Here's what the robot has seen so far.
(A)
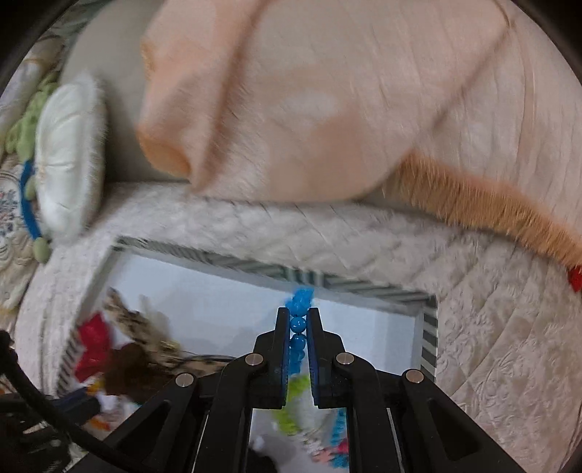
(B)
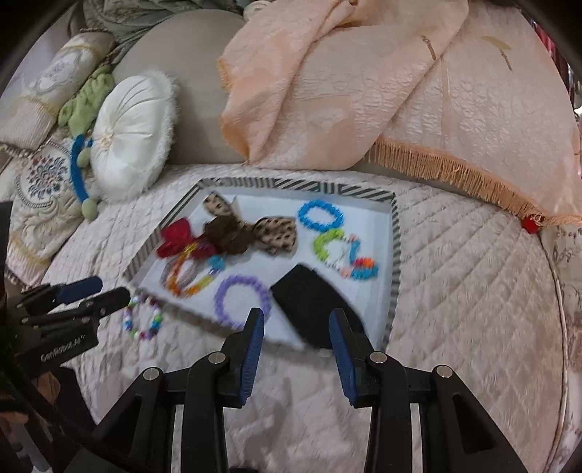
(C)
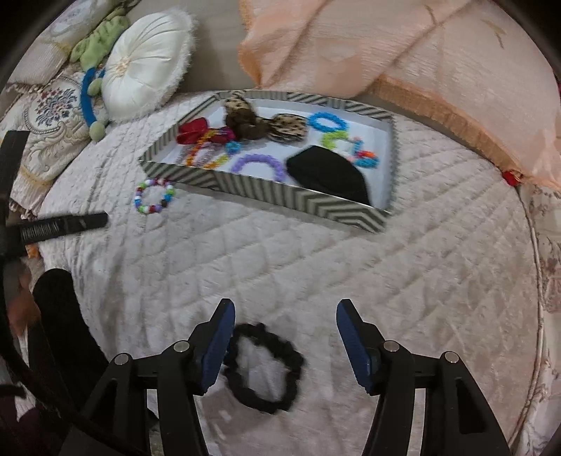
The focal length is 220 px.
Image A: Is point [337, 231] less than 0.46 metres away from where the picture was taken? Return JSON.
{"value": true}
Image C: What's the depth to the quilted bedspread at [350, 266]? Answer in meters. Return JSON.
{"value_m": 0.185}
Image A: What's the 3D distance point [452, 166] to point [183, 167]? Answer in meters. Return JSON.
{"value_m": 0.322}
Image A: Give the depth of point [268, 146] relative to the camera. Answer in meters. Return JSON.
{"value_m": 0.204}
